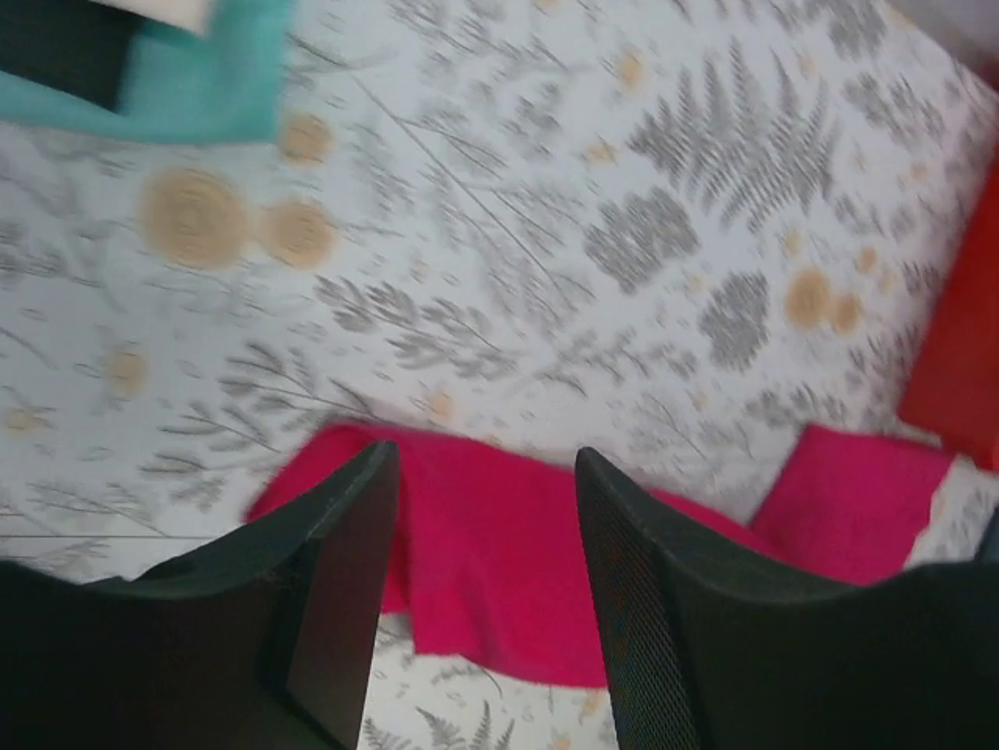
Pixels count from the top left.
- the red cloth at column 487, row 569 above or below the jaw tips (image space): below
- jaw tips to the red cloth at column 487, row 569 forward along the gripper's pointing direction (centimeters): 4
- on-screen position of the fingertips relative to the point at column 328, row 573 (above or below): above
